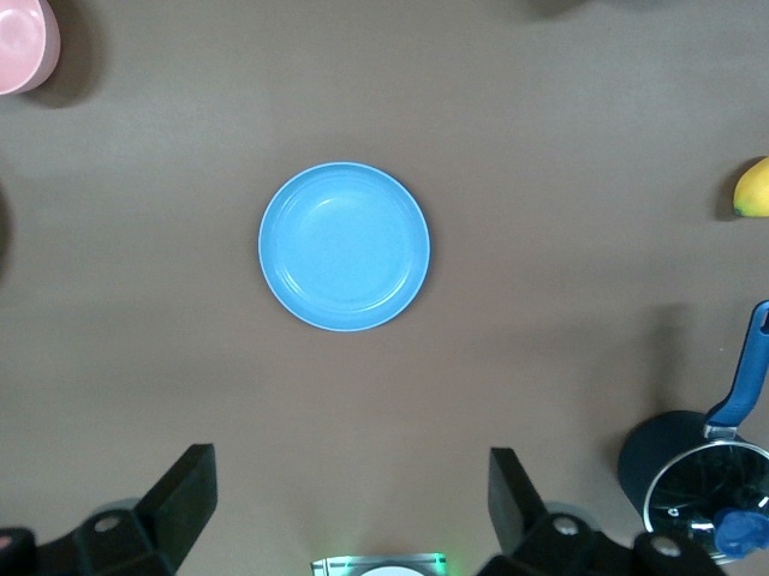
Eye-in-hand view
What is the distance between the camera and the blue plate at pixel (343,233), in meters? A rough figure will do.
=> 0.55
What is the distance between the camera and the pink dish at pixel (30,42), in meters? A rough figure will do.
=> 0.50
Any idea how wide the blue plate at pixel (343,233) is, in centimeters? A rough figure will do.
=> 20
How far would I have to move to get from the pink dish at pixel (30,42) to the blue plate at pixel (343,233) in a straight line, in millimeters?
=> 391
